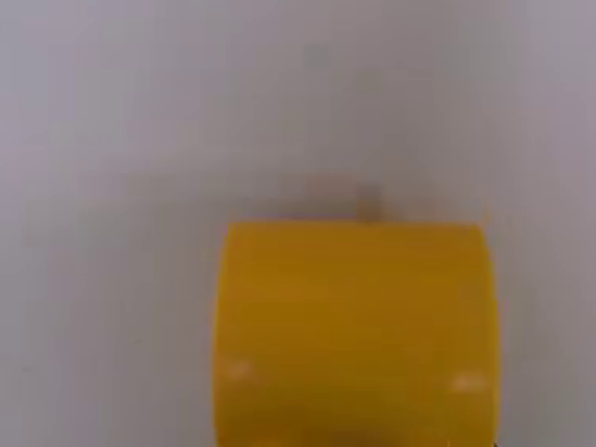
depth reading for the curved yellow block at x=354, y=343 (m) ... 0.07
the spot at pixel x=90, y=109–the spot at pixel x=417, y=261 distance (m) ... 0.05
distance the spot at pixel x=244, y=433 to the spot at pixel x=124, y=84 (m) ... 0.05
range to the spot at pixel x=244, y=433 (m) ... 0.07
